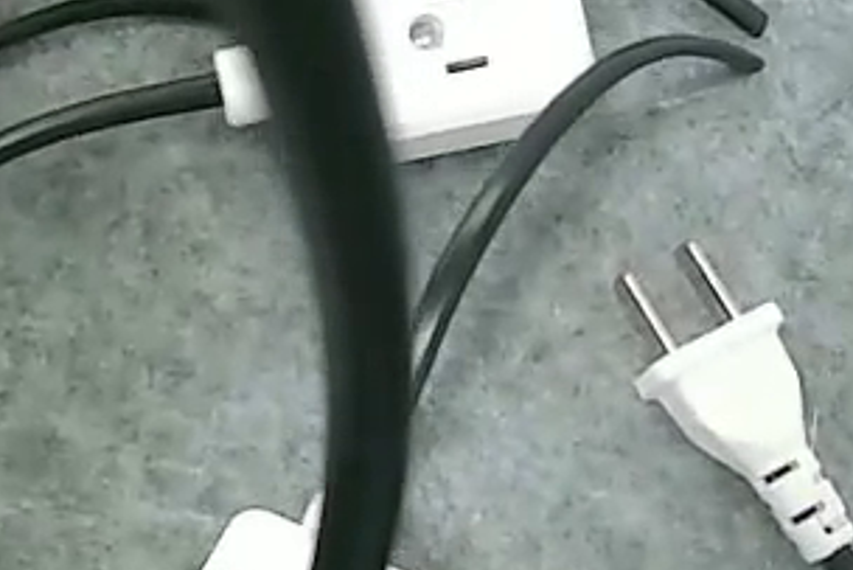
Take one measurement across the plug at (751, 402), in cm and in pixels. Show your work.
Actual size ≈ 2.0 cm
Edges: (679, 427), (801, 385)
Size in pixels = √((801 − 679)² + (427 − 385)²) = 129 px
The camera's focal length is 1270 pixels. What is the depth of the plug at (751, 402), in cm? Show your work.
Distance = focal length × actual size / size in pixels = 1270 × 2.0 / 129 = 19.7 cm
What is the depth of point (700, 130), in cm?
22.3
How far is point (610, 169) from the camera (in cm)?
21.8
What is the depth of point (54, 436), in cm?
19.0
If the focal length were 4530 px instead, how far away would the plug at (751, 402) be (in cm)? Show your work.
Distance = focal length × actual size / size in pixels = 4530 × 2.0 / 129 = 70.2 cm
